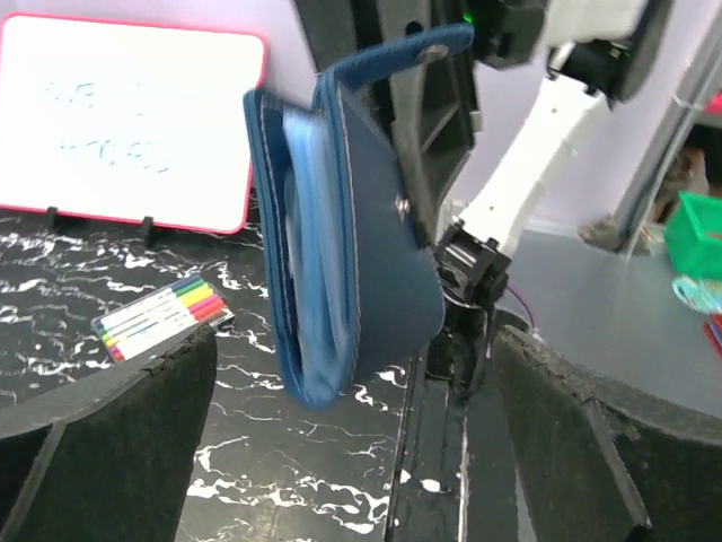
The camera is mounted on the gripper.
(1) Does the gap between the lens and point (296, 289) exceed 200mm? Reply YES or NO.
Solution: NO
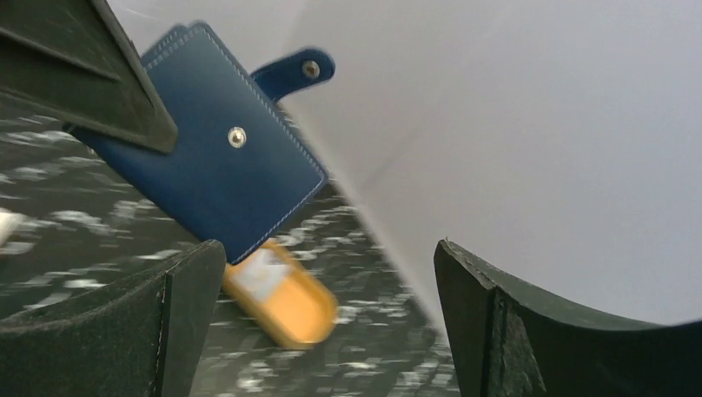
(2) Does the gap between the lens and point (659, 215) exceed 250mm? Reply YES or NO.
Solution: YES
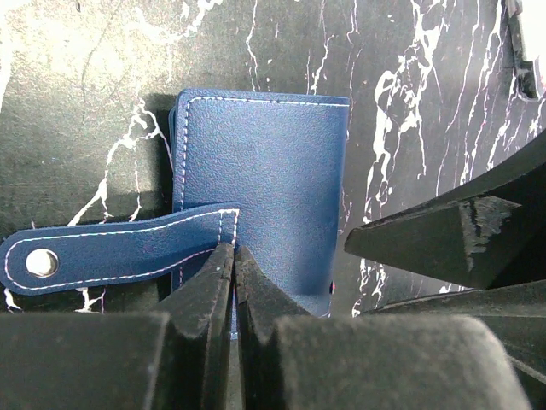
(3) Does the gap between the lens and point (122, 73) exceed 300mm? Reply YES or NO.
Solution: NO
